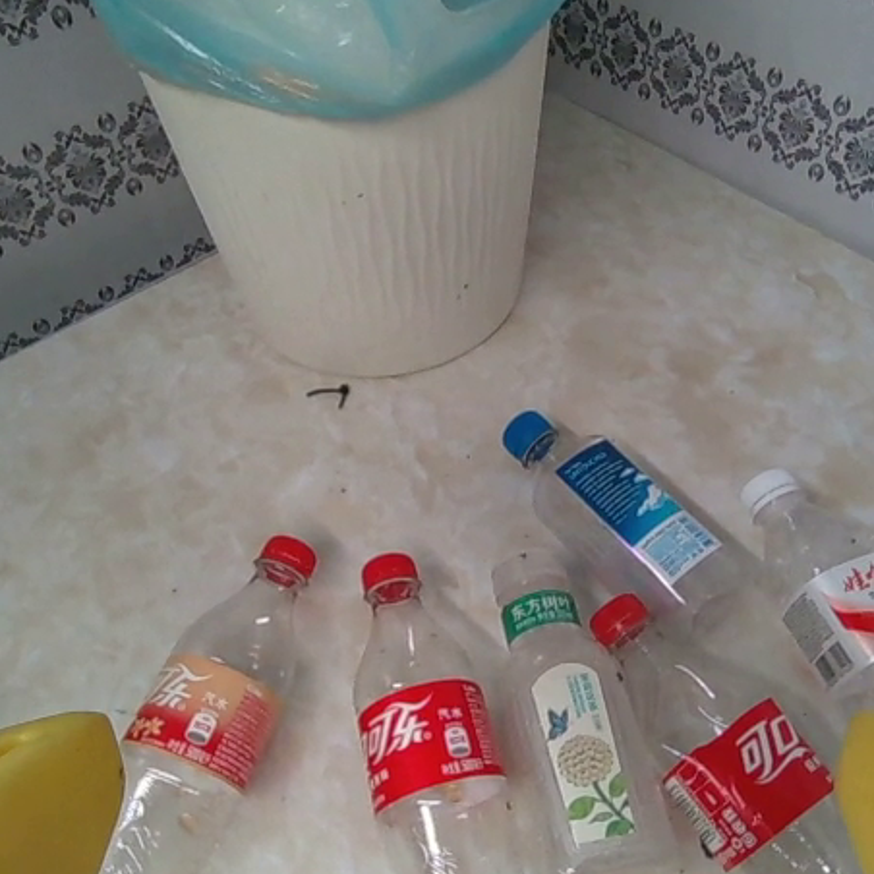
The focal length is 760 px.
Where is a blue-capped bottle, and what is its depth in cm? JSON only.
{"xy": [611, 507], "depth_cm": 41.3}
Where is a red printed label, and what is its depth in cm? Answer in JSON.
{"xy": [749, 784], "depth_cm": 32.4}
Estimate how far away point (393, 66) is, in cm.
34.9
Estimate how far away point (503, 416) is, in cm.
52.4
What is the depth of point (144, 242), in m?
0.664
